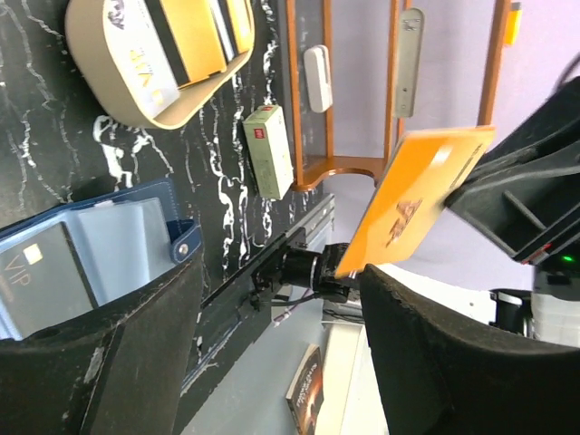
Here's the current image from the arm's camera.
Input: Is the tan tray at <87, 35> located at the right of the gripper, in this picture?
a) No
b) Yes
Output: a
Input: how far is the tan tray at <87, 35> in front of gripper along the direction its pointing
a) 5.6in
b) 2.9in
Output: a
Input: How far do the arm's fingertips sit from the grey credit card at <45, 289>?
a) 22.4in
b) 12.2in
c) 6.7in
Output: c
